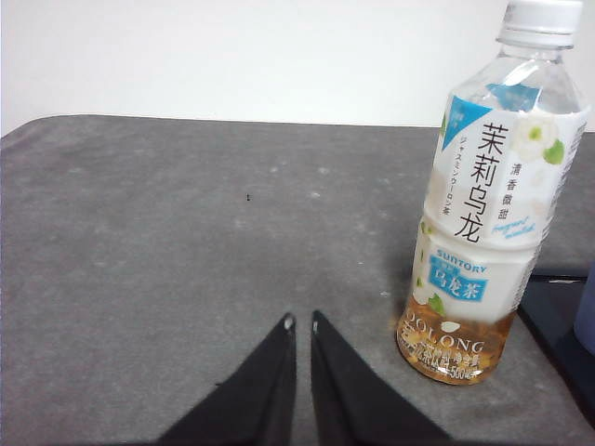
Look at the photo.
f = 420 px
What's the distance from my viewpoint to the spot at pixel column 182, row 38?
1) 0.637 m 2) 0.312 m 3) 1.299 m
1
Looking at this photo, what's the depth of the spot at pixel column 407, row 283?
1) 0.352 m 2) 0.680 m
1
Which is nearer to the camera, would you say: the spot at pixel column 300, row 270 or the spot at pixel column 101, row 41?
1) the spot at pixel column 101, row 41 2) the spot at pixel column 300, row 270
2
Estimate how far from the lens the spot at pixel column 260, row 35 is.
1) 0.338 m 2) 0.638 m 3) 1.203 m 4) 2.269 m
2
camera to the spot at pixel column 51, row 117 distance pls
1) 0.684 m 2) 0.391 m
1
